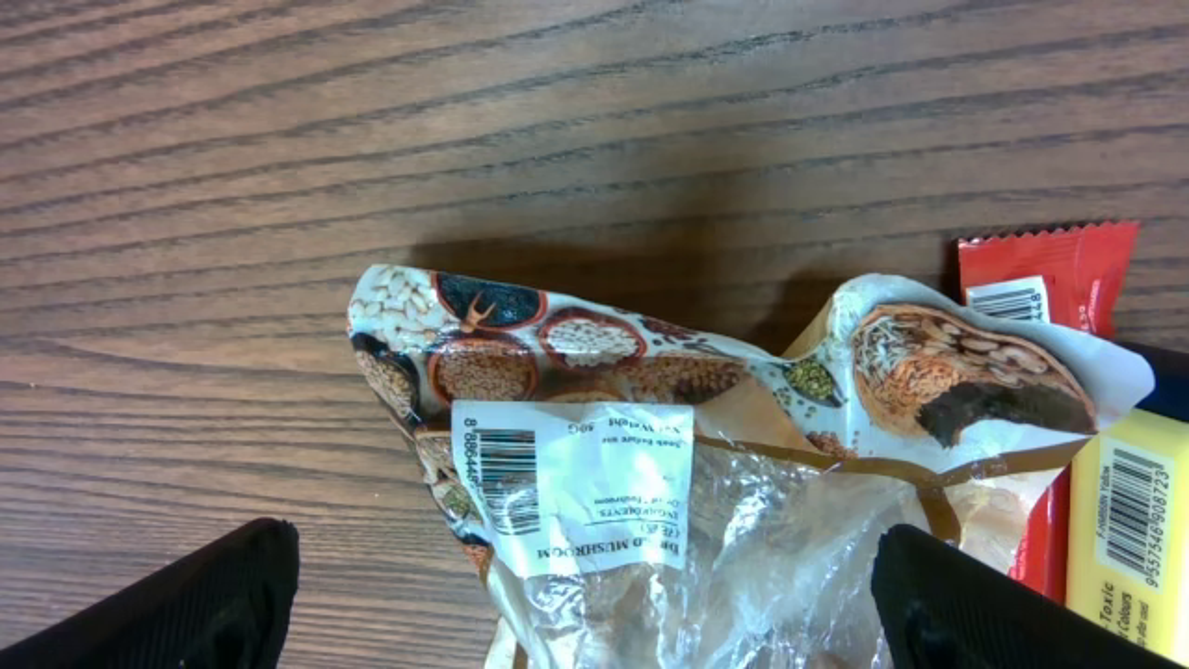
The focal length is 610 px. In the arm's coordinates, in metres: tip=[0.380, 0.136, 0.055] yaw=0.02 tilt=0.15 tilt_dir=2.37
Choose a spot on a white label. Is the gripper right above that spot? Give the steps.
White label: at (556, 485)
Spot straight below the gripper: (602, 465)
Gap right in the picture ≈ -0.010 m
Gap up in the picture ≈ -0.005 m
Picture right, in the arm's axes = (cos(yaw), sin(yaw)) = (cos(0.02), sin(0.02)) = (1.000, 0.020)
Picture up, in the arm's axes = (-sin(yaw), cos(yaw)) = (-0.020, 1.000)
Move = gap right × picture right + gap up × picture up = -0.010 × (1.000, 0.020) + (-0.005) × (-0.020, 1.000) = (-0.010, -0.005) m
Target = tip + move = (0.380, 0.136) + (-0.010, -0.005) = (0.370, 0.131) m
Length of the move = √((-0.010)² + (-0.005)²) = 0.011 m
Lined up (within 0.02 m)? 0.011 < 0.02, so yes
